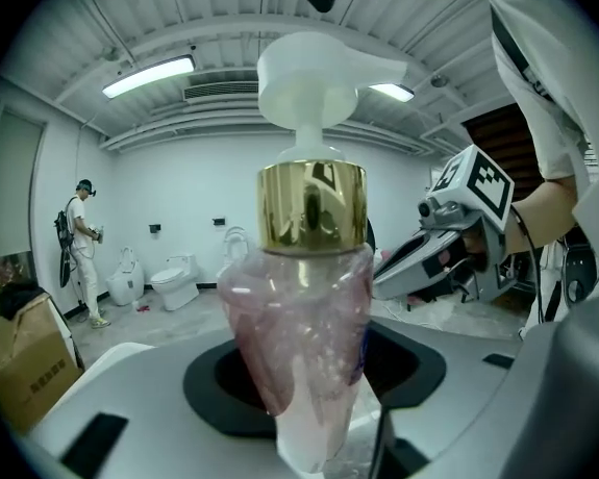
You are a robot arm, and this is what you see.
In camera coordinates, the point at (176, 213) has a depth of 214cm.
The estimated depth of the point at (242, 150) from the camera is 222cm.
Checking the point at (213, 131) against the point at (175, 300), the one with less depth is the point at (175, 300).
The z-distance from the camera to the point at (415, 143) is 228cm.
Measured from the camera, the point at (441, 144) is 217cm away.
